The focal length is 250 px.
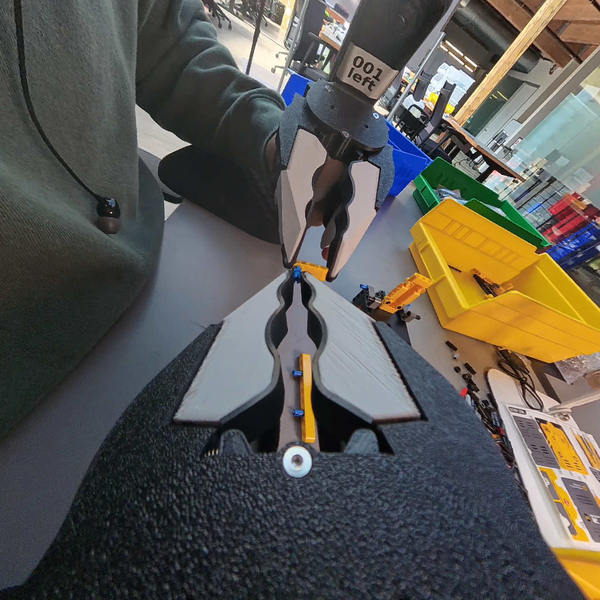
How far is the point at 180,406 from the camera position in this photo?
0.218 ft

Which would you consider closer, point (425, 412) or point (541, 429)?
point (425, 412)

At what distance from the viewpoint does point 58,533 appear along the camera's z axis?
0.12 meters

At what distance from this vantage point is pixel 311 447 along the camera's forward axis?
178 mm

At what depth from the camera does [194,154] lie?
0.32 meters

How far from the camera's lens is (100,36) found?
0.15m

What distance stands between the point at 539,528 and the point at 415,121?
268.5 cm

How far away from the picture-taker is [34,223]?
110 mm

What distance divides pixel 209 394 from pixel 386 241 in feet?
1.47

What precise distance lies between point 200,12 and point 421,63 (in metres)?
2.38

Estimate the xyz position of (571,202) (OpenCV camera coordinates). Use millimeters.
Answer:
(4186, -1501, 3883)

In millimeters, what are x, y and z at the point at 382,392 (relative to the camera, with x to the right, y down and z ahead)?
(23, 26, 70)

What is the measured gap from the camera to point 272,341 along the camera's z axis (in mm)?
94

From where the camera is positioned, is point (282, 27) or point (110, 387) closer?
point (110, 387)

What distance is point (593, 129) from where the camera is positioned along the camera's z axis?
383.5 cm

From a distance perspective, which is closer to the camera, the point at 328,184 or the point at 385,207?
the point at 328,184

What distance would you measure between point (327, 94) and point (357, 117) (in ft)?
0.09

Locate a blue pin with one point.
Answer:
(296,272)
